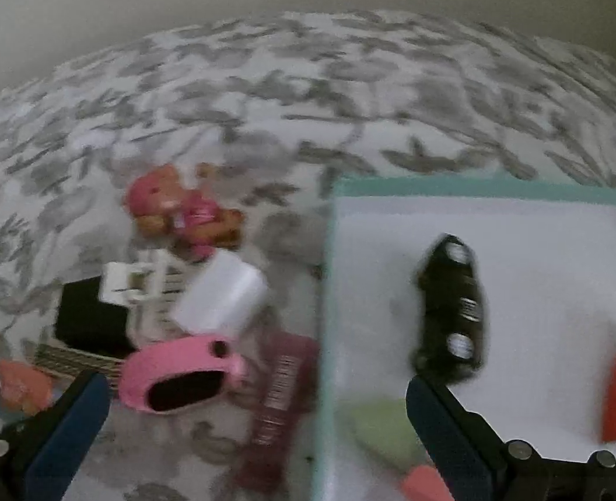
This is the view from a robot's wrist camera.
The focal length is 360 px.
* **more remote of the surface at (424,42) and the surface at (501,25):** surface at (501,25)
* **farther from viewpoint the surface at (302,28) vs the surface at (0,56):** surface at (0,56)
* **greater camera distance (the surface at (157,159), the surface at (324,209)):** surface at (157,159)
* **distance camera to the surface at (434,330) (inches):** 6
